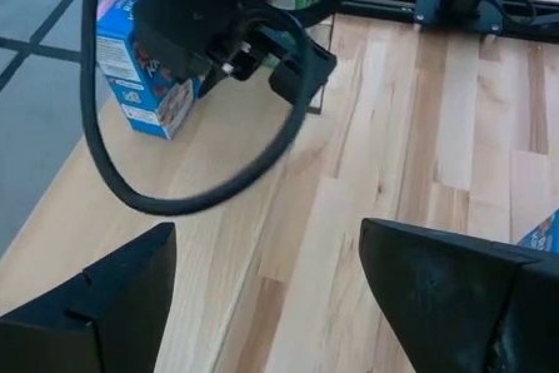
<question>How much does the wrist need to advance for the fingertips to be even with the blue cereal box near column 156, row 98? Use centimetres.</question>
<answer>About 24.5 cm.</answer>
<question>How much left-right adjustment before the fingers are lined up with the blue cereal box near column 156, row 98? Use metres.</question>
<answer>My estimate is 0.072 m to the left.</answer>
